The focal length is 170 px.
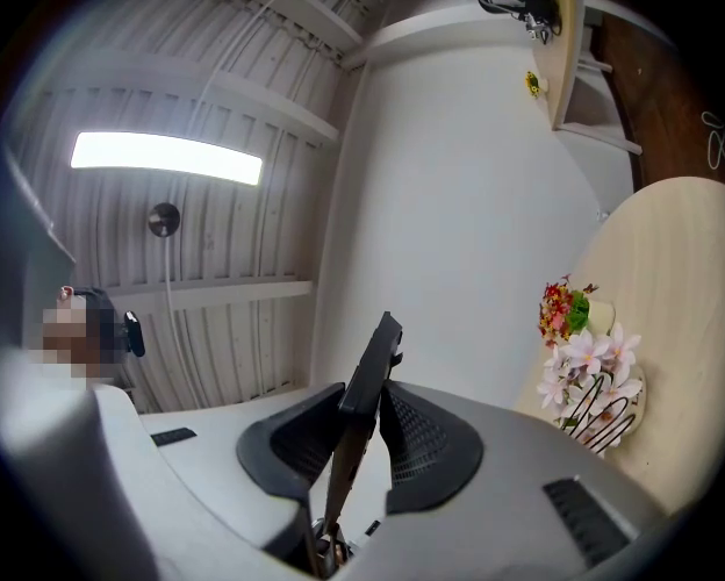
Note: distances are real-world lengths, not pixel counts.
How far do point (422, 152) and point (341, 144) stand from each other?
981mm

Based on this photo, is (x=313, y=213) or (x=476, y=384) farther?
(x=313, y=213)

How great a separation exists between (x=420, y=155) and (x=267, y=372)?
2987 mm

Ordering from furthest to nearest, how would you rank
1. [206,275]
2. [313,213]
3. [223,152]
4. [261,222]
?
1. [313,213]
2. [261,222]
3. [206,275]
4. [223,152]

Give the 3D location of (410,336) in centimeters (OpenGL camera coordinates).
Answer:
(39.2, -37.4, -138.2)

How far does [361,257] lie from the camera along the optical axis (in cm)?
162.1

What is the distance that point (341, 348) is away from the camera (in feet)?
6.158

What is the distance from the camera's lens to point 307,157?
1713 mm

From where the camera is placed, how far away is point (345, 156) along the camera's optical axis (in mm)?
1648

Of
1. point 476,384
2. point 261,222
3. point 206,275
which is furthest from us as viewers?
point 261,222

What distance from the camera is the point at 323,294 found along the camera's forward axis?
197.8 cm

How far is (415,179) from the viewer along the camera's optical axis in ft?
4.065

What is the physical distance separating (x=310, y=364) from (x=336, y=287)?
109.0 cm

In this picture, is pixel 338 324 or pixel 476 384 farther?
pixel 338 324

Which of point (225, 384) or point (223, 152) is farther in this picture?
point (225, 384)

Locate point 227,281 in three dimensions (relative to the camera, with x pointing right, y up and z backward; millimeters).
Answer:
(-1322, 82, -1476)

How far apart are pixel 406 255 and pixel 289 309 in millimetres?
1612

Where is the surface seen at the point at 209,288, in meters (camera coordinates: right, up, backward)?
(-1.203, 0.010, -1.134)

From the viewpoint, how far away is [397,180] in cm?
133.5

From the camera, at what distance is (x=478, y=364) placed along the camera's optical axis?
41.88 inches

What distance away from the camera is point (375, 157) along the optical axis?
1.436m

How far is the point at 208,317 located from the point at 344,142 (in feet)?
7.655

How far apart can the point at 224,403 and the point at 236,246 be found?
1.939 m
